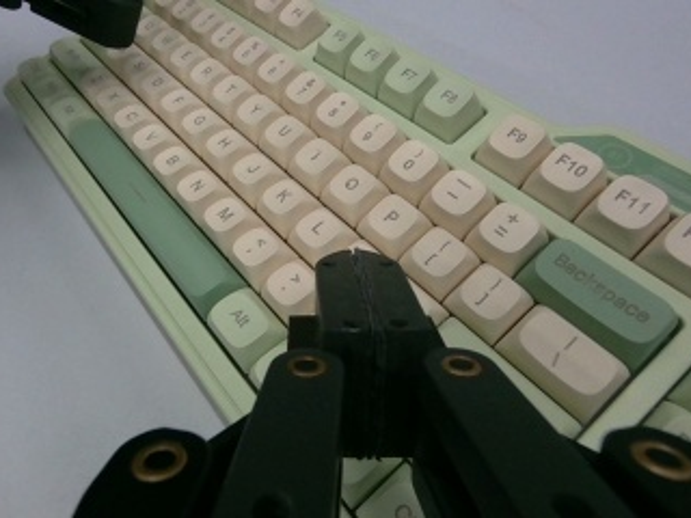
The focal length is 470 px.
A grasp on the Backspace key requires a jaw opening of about 1.7cm.
